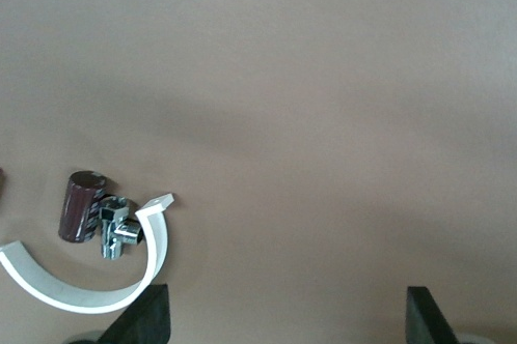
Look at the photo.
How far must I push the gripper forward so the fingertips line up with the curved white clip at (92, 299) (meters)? The curved white clip at (92, 299) is 0.227 m ahead.
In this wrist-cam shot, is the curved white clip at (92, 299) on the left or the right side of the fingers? It's left for the curved white clip at (92, 299).
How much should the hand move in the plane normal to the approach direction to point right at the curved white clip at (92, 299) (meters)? In the gripper's frame, pointing the fingers straight at the curved white clip at (92, 299) calls for a shift of 0.210 m to the left and 0.102 m down.
